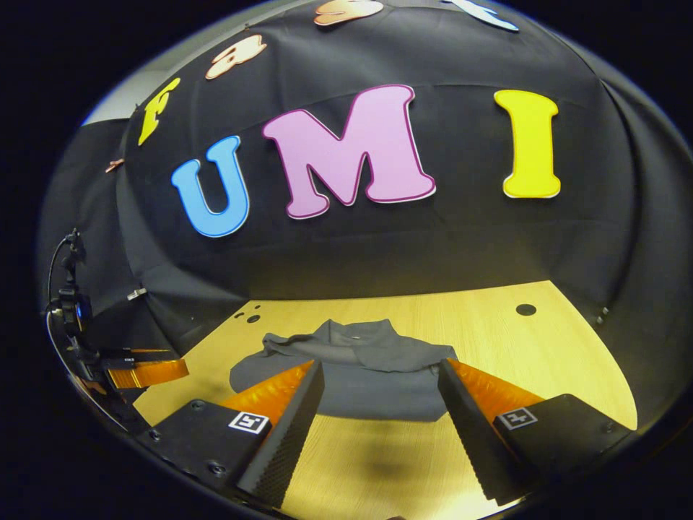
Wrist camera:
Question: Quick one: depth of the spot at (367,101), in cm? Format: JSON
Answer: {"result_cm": 36.6}

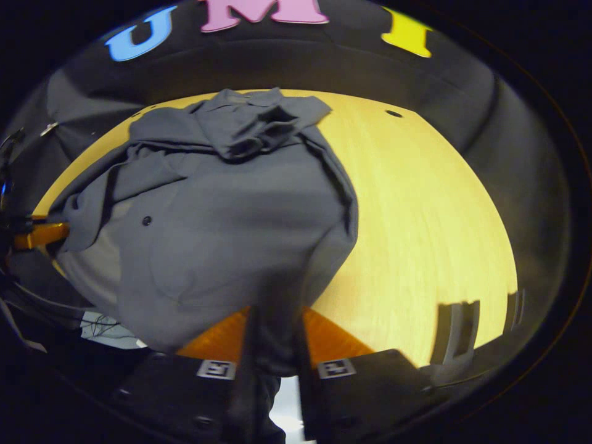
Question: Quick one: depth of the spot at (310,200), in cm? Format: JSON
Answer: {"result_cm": 20.1}

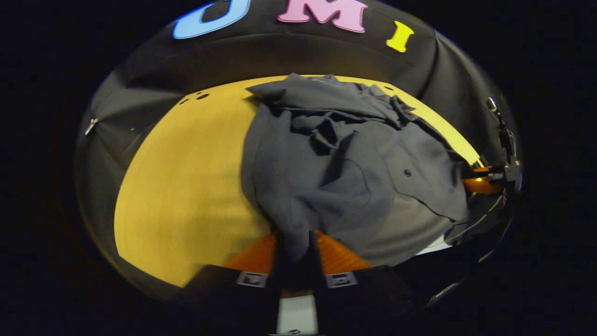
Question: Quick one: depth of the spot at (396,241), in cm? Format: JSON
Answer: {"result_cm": 11.9}

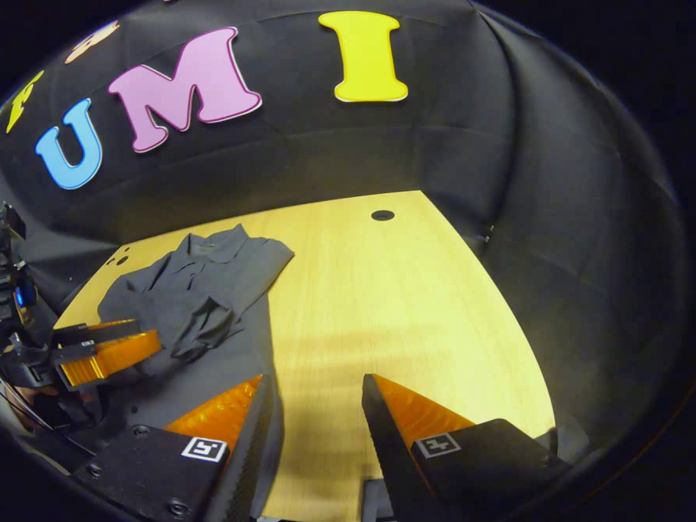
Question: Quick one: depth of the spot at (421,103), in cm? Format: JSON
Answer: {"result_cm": 46.6}

